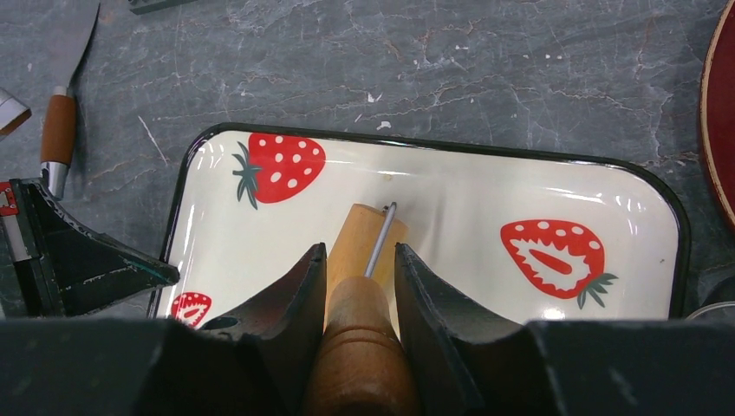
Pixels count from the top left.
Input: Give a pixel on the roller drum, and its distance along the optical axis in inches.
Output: (364,238), 9.0 inches
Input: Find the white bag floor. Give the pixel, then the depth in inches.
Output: I can't spot any white bag floor.
